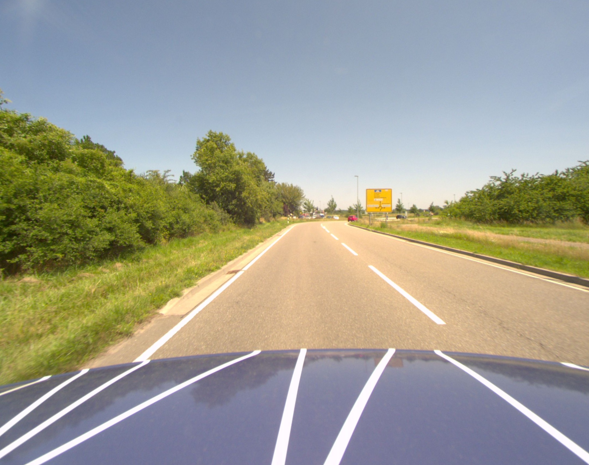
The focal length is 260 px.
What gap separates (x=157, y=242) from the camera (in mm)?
12166

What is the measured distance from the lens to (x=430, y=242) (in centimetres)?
1417

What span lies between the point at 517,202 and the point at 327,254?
30995mm

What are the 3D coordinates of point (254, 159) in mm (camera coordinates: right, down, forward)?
(-4838, -8877, 31470)

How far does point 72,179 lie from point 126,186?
2.09m

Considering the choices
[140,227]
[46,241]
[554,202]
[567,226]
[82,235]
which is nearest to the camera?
[46,241]

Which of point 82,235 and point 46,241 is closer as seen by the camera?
point 46,241

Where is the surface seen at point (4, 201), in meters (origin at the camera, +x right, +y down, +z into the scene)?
(-6.38, -0.71, 5.97)

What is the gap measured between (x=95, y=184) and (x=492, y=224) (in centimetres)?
3782

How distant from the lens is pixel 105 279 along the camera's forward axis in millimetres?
7212

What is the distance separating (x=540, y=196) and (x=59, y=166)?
43.8m

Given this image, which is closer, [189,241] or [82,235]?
[82,235]

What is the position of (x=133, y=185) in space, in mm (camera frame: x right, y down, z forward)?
(-7299, -2169, 12047)

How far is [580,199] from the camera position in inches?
1114

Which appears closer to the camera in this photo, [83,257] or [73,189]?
[83,257]

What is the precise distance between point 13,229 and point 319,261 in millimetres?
8278

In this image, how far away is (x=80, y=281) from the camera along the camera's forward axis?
22.1 feet

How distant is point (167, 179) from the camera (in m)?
21.2

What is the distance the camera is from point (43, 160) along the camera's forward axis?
857cm

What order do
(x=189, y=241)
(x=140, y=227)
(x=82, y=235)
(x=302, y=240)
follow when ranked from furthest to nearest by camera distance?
(x=302, y=240)
(x=189, y=241)
(x=140, y=227)
(x=82, y=235)

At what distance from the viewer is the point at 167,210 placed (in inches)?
533

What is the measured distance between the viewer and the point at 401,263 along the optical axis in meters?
8.77

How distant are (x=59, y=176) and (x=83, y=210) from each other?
2360mm
